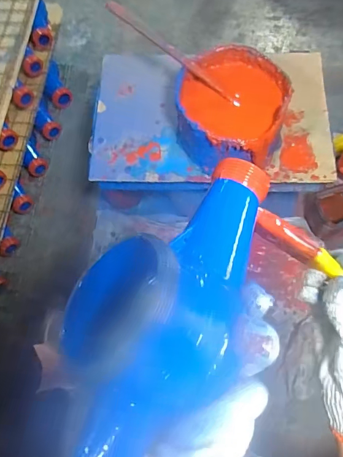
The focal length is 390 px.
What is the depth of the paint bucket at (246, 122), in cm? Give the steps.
Edge pixels: (211, 49), (211, 173)
Actual span: about 18.7 cm
Span in pixels = 173 - 49 = 124 px
Distance from the camera = focal length * actual span / span in pixels = 390 * 18.7 / 124 = 58.8 cm
